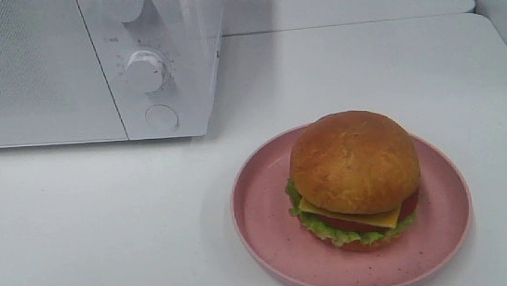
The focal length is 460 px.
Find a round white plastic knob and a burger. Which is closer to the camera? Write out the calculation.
Round white plastic knob: at (148, 74), depth ≈ 44.6 cm
Burger: at (354, 168), depth ≈ 36.0 cm
Compare the depths: 36.0 < 44.6
Closer: burger
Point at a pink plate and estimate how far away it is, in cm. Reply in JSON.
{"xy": [324, 270], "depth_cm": 40.8}
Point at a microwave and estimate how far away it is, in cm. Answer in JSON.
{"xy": [20, 72], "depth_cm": 47.1}
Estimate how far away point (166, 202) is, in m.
0.488
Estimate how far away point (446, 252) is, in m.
0.387
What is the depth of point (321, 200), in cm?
37.9
